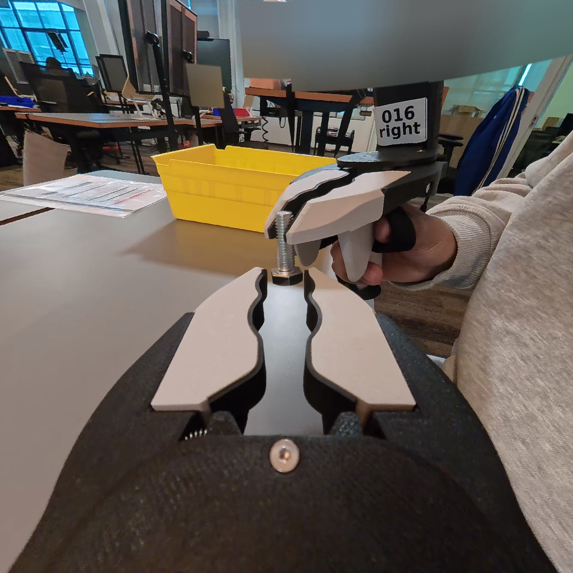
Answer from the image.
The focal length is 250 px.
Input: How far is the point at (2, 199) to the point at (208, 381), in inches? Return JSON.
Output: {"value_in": 27.7}
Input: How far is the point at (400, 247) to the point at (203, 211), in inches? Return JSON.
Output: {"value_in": 14.4}
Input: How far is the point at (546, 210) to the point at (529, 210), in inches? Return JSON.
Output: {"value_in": 0.6}
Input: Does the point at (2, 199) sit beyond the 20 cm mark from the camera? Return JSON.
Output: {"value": true}
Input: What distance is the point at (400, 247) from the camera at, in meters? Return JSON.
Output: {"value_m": 0.162}
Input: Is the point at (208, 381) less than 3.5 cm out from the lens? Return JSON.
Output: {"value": false}
